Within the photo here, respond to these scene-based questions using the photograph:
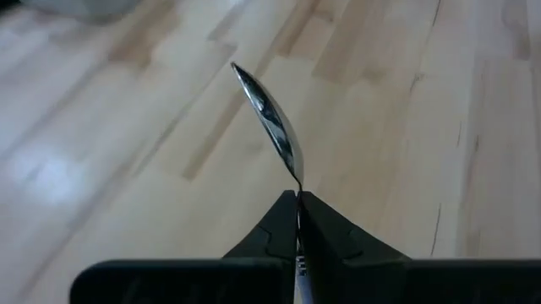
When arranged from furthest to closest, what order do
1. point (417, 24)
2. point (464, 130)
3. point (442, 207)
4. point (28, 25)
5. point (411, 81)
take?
point (28, 25) → point (417, 24) → point (411, 81) → point (464, 130) → point (442, 207)

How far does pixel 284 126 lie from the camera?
10.3 cm

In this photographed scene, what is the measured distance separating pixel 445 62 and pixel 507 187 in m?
0.128

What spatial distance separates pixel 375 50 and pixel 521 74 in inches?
4.86

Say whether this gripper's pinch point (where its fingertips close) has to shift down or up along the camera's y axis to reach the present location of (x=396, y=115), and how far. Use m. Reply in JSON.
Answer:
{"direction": "up", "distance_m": 0.051}

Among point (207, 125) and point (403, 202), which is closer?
point (403, 202)

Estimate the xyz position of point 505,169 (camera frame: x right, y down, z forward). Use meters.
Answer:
(0.161, 0.010, 0.187)

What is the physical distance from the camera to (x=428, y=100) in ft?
0.745

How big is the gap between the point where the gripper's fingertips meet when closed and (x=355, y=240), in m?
0.045

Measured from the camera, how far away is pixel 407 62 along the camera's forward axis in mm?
254

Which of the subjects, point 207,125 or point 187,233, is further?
point 207,125

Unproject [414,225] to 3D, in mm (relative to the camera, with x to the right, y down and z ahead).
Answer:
(90, 45, 172)

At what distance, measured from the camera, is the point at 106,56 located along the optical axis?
30.0cm

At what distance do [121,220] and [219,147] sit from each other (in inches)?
3.43

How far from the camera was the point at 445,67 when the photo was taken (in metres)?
0.246

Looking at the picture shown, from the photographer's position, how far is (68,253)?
0.595ft

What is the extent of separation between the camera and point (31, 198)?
0.680 ft

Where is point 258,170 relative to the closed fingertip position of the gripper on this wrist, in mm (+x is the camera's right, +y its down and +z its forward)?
(-21, -7, 95)

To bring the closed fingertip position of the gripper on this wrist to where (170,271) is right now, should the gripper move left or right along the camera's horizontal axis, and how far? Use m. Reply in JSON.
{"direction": "left", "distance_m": 0.023}

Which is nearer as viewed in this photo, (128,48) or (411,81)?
(411,81)

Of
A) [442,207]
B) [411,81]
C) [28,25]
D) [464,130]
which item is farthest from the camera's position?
[28,25]

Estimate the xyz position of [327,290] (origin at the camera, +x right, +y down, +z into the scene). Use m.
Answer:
(0.014, 0.035, 0.070)

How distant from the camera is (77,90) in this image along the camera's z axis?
0.891ft

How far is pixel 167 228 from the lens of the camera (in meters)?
0.186

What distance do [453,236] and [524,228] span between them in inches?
1.69

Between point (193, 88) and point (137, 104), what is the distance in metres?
0.054

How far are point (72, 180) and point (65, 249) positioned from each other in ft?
0.184
